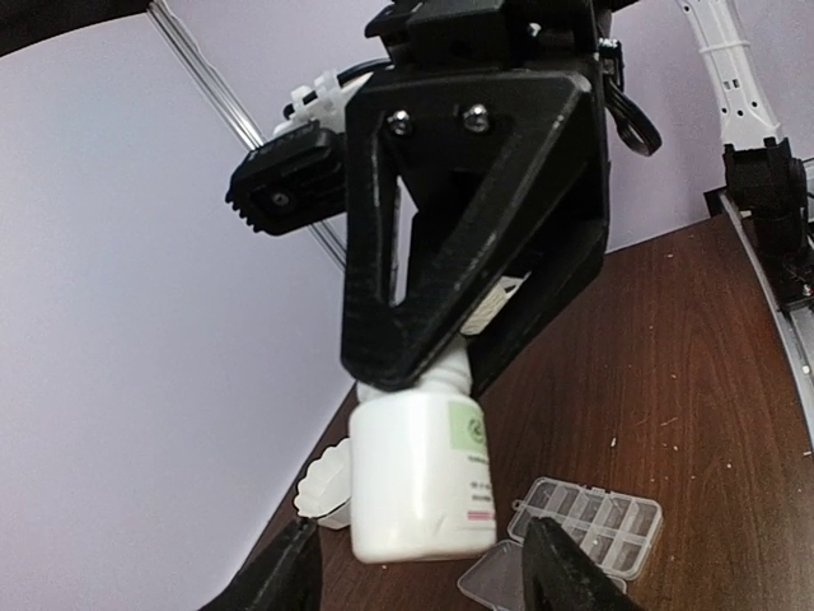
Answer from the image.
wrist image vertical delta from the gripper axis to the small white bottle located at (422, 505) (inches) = up by 1.1
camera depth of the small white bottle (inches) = 2.8
